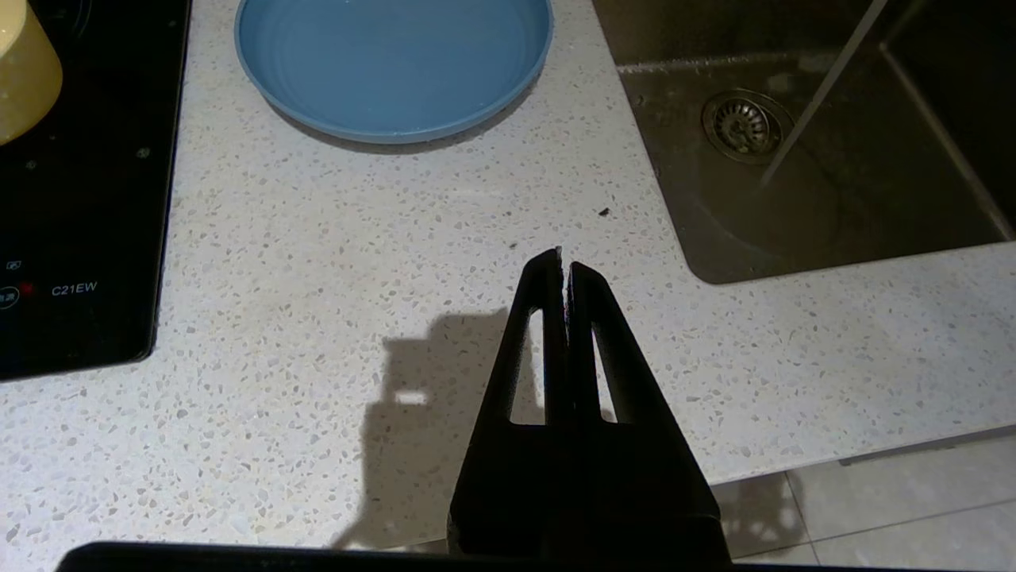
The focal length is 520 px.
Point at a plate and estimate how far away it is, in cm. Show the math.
Position in the image: (392, 67)
Endpoints: (244, 72), (541, 72)
Size in the image = 541 − 244 = 297 px
Real size ≈ 17.6 cm
Distance = focal length × real size ÷ size in the image = 520 × 17.6 ÷ 297 = 30.8 cm
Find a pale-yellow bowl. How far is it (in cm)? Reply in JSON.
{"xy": [24, 75], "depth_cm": 29.0}
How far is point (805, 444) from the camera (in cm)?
25.9
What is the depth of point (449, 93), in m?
0.33
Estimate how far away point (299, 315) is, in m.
0.27
